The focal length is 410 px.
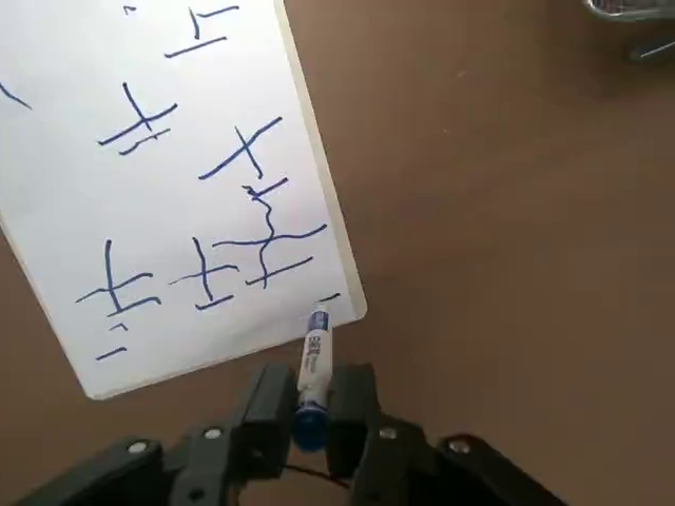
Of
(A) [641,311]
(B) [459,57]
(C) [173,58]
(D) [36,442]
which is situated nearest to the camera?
(C) [173,58]

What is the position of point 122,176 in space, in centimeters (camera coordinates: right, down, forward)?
(-14.7, -5.5, 27.4)

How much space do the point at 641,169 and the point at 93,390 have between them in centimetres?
46.4

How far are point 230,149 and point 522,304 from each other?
26.1cm

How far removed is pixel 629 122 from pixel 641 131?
0.53 inches

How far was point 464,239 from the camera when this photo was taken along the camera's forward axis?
0.320 m

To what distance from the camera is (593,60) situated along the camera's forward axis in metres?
0.300

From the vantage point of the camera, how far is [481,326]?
1.114ft

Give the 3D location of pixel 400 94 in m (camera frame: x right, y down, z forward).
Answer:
(0.042, -0.115, 0.288)

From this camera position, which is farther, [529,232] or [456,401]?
[456,401]

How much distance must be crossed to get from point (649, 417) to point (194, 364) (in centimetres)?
41.9

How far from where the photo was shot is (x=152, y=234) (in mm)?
286

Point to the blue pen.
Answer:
(312, 369)

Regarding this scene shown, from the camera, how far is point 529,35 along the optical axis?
290mm

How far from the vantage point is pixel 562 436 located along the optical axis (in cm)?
37.8

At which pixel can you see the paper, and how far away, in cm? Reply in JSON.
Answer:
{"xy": [158, 191], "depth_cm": 28.0}

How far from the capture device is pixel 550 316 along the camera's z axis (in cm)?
34.6

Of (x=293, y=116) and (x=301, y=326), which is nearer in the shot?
(x=293, y=116)

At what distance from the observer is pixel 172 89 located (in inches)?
10.48
